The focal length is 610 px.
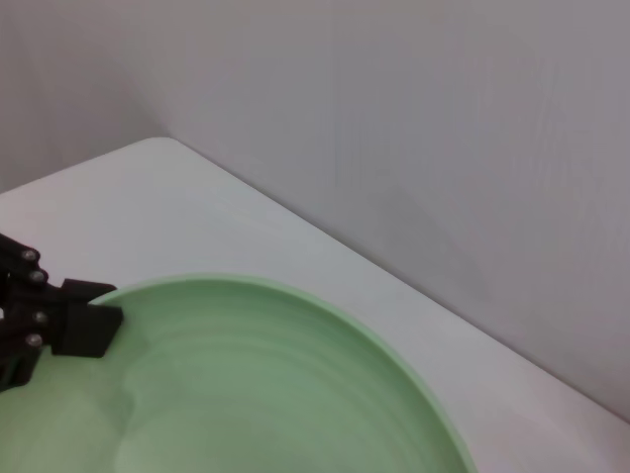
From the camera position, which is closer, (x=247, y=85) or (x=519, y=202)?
(x=519, y=202)

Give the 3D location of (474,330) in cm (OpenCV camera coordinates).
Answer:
(12.9, 7.7, 49.7)

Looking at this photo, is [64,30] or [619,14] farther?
[64,30]

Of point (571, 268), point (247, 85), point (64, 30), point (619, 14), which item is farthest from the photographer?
point (64, 30)

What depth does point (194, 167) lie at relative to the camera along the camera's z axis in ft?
2.24

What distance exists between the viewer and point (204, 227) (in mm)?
596

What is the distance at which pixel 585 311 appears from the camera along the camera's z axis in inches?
16.20

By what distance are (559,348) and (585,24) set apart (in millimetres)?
234

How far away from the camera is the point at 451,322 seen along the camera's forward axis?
19.78 inches

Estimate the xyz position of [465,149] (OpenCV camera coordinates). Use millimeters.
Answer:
(101, -59, 411)

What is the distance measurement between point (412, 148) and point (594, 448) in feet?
0.79

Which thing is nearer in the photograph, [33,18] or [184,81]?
[184,81]

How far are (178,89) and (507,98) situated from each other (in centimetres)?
38.2

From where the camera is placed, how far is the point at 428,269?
506 millimetres

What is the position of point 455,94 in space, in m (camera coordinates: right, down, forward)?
(0.091, -0.091, 0.394)

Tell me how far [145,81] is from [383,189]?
33.7 cm

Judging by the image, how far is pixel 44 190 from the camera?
0.64 metres

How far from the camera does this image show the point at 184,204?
2.057ft

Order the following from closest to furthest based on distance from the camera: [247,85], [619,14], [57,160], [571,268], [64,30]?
[619,14] → [571,268] → [247,85] → [64,30] → [57,160]

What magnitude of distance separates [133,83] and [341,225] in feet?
1.06

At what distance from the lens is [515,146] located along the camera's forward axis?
1.250 feet

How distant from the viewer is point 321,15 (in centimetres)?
44.3
